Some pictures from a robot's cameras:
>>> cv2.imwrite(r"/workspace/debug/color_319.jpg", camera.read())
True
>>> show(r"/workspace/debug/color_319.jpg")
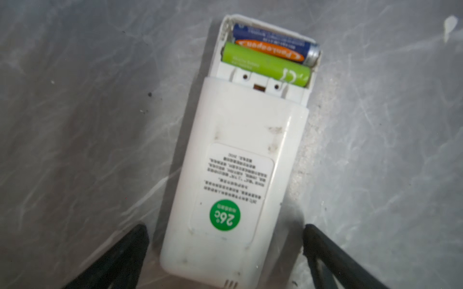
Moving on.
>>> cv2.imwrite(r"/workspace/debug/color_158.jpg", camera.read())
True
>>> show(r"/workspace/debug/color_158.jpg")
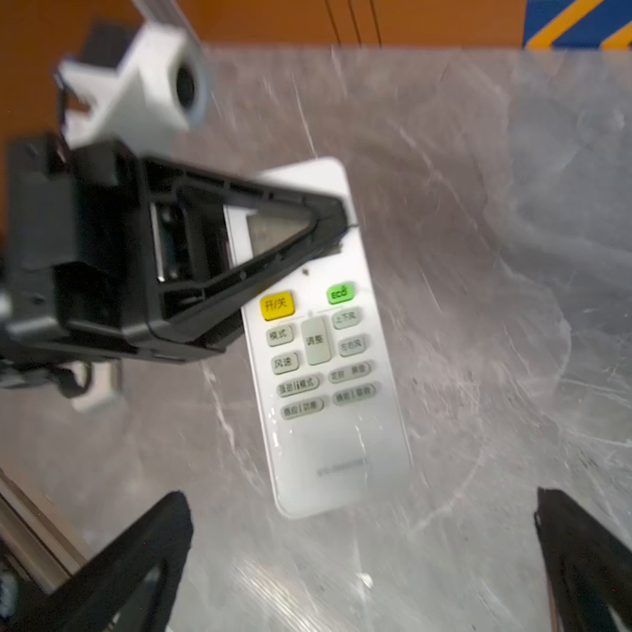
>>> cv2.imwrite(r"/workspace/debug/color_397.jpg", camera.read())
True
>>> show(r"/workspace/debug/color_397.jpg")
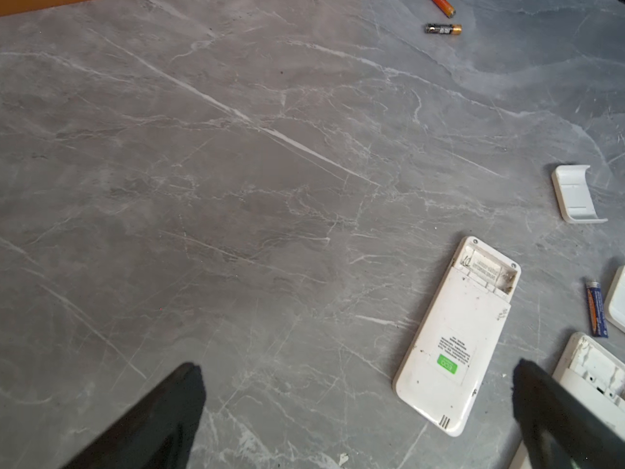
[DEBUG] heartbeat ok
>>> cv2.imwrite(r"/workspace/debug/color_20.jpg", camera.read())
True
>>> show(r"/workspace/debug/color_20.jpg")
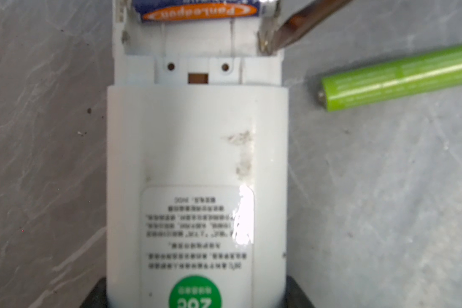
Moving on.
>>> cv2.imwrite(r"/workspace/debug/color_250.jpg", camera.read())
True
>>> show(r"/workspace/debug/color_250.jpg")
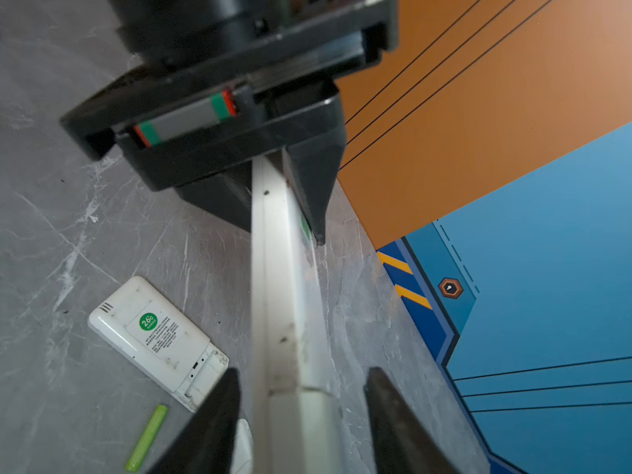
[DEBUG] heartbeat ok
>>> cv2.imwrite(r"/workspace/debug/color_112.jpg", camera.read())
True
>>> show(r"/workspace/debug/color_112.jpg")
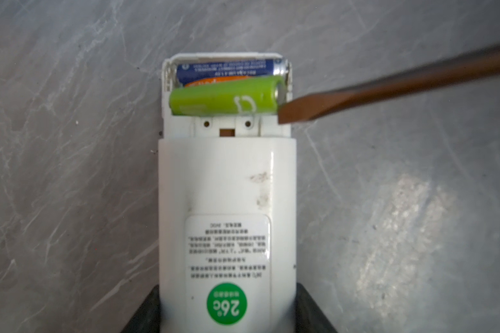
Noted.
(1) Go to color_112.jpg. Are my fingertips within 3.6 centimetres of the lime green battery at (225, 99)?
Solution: No.
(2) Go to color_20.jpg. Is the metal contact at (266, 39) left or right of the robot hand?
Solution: Right.
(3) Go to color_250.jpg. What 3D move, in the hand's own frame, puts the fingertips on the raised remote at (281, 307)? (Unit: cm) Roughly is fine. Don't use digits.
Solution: Left: one centimetre; up: three centimetres; back: zero centimetres.
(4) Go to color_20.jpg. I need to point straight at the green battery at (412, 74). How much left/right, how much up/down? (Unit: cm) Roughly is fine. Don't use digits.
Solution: Right: six centimetres; up: seven centimetres.
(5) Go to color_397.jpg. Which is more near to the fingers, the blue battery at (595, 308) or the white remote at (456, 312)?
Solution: The white remote.
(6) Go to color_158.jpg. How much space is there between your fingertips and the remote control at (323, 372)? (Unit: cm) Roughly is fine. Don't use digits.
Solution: Five centimetres.
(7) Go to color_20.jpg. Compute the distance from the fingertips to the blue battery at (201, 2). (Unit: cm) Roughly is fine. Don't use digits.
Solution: Nine centimetres.
